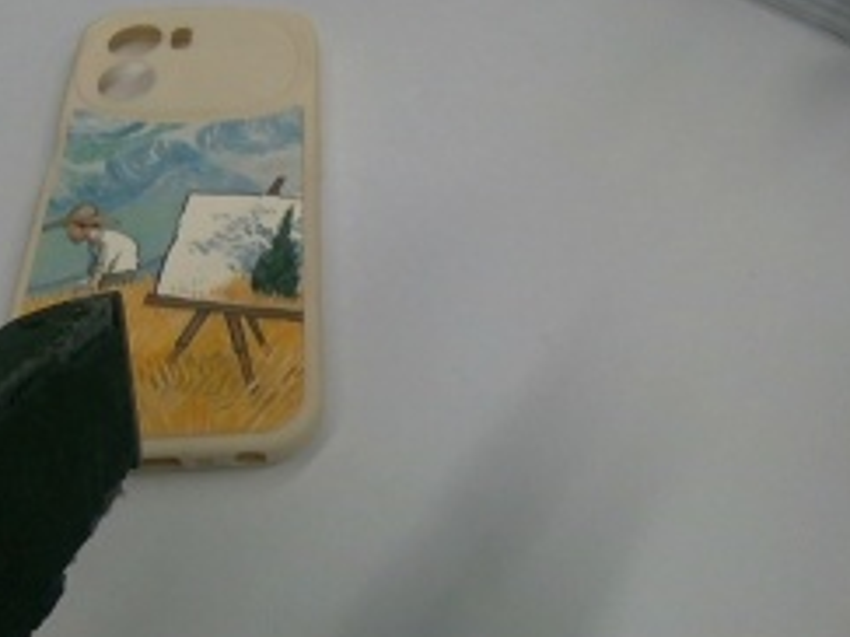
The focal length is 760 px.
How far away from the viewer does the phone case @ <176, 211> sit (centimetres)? 22.6 cm
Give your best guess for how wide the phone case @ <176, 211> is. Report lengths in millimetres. 81 mm
